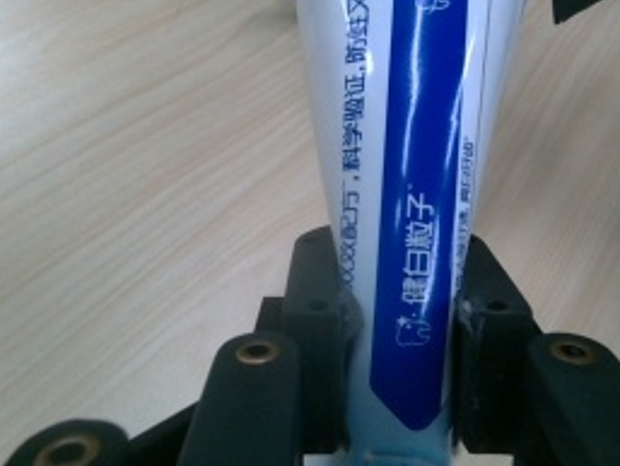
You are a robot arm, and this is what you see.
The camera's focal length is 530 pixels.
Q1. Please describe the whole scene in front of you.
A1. A white and blue tube with Chinese lettering is held between the black jaws of my gripper. Behind it is a pale surface with a wood-grain pattern. A small dark shape pokes in at the top right corner.

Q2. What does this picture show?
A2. It shows a black gripper holding a white and blue tube with printed Chinese text over a light wood-grain surface.

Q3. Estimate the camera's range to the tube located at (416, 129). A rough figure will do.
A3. Around 3 inches

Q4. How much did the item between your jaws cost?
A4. I can't tell from the photo.

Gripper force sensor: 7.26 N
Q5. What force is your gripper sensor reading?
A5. My gripper force sensor reads 7.26 N.

